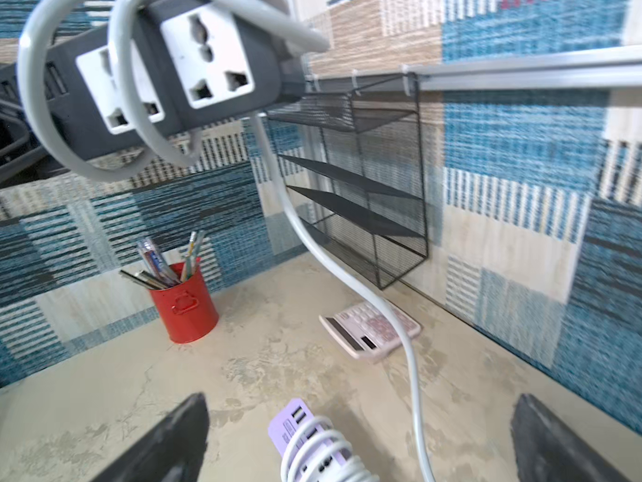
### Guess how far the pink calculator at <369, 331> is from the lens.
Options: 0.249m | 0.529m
0.529m

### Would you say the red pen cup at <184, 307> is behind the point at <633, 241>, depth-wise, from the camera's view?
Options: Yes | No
Yes

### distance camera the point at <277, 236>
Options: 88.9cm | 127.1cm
88.9cm

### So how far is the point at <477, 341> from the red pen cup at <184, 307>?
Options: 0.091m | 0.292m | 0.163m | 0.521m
0.521m

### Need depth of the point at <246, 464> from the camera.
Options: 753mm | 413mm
413mm

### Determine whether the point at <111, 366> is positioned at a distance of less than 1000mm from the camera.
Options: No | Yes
Yes

